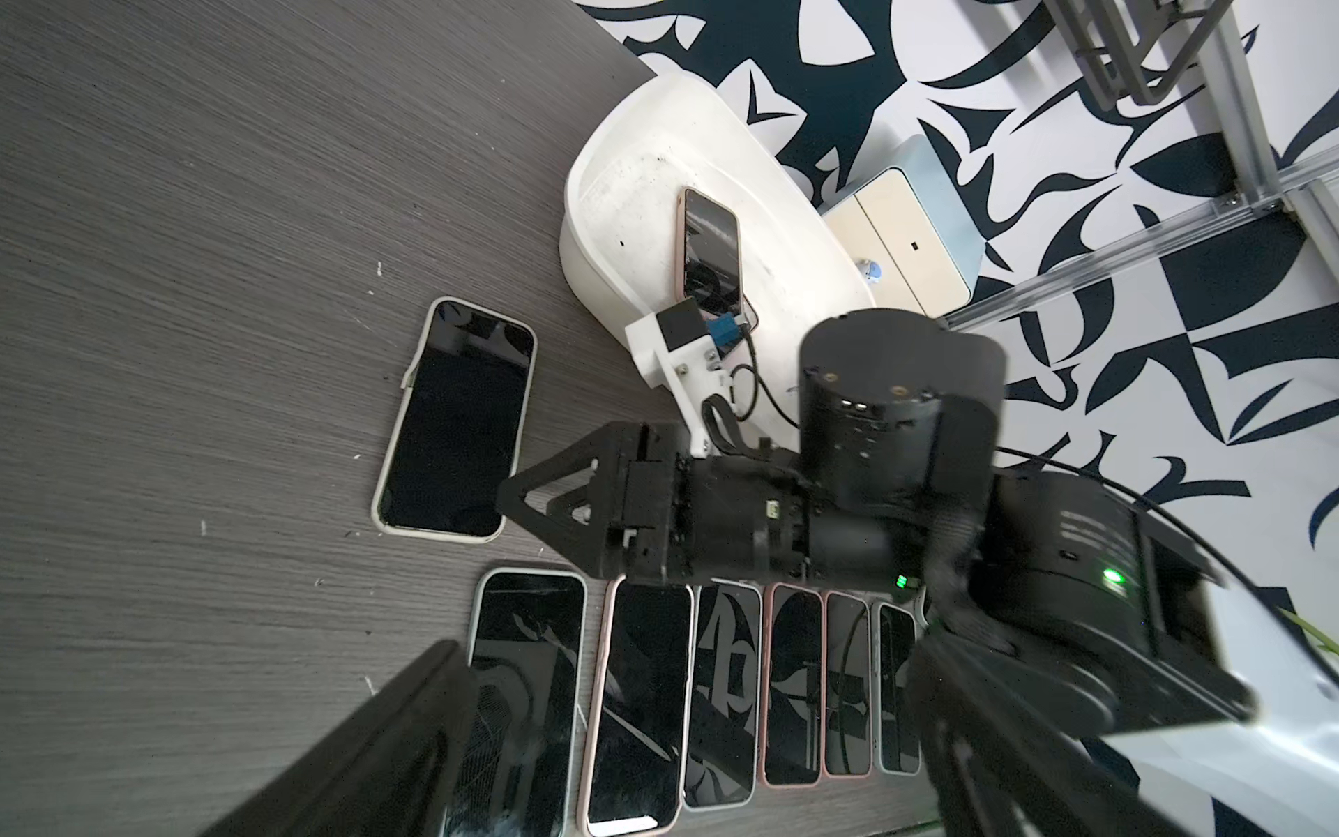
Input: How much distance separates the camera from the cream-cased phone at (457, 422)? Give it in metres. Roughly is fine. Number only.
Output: 0.32
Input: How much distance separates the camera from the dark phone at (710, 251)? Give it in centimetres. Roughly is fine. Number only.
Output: 49
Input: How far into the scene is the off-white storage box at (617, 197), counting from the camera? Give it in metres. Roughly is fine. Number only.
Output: 0.46
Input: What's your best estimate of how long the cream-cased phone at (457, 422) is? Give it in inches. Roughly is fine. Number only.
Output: 6
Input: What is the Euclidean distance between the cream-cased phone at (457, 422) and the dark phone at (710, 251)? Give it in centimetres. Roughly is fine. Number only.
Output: 30
